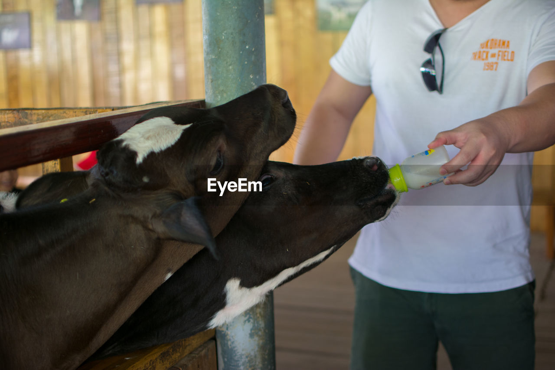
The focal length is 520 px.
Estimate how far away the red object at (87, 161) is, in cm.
148.9
